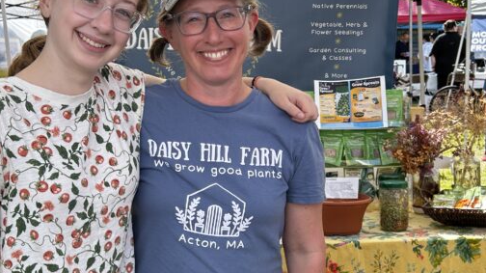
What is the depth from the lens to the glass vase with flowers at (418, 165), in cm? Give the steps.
Edge pixels: (399, 129), (430, 199)
Actual size across the view ≈ 31.1 cm
Size in the image = √((430 - 399)² + (199 - 129)²) = 77 px
Focal length ≈ 720 px
Depth = focal length × actual size / size in the image = 720 × 31.1 / 77 = 290.8 cm
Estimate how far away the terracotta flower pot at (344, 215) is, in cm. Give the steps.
Edge pixels: (323, 204), (369, 203)
Actual size across the view ≈ 17.5 cm
Size in the image = √((369 - 323)² + (204 - 203)²) = 46 px
Depth = focal length × actual size / size in the image = 720 × 17.5 / 46 = 273.9 cm
